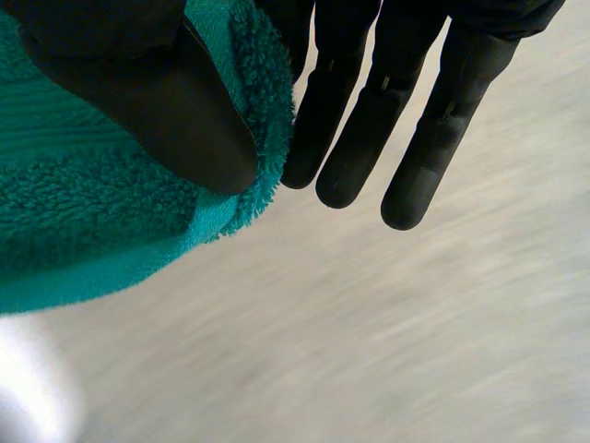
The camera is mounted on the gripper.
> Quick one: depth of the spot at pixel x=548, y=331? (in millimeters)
I'd estimate 702 millimeters.
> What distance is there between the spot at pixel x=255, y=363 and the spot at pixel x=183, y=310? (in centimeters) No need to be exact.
My estimate is 15 centimeters.
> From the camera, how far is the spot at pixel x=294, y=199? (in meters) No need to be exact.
Somewhere near 0.57 meters.
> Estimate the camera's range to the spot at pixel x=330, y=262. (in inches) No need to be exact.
Around 24 inches.
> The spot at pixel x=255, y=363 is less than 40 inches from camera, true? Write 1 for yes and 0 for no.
1
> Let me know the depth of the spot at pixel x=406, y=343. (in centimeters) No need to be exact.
It's about 65 centimeters away.
